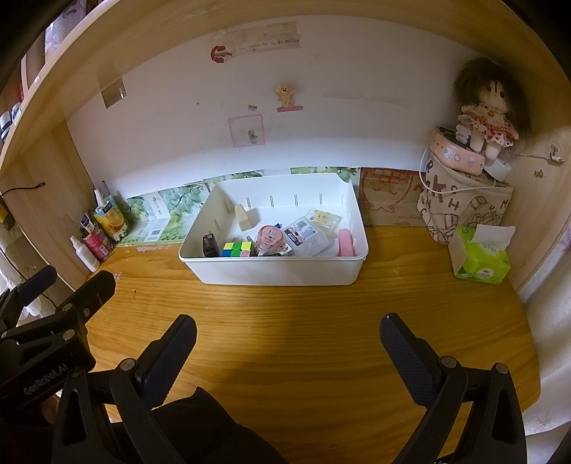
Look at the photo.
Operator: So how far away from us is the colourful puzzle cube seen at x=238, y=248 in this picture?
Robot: 38.0 cm
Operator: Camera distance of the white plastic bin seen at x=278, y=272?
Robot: 34.9 cm
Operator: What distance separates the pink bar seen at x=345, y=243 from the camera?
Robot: 40.7 cm
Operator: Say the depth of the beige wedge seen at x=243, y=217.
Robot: 47.2 cm
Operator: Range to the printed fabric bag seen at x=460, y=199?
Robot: 31.5 cm
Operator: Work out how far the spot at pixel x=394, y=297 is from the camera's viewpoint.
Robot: 34.6 cm
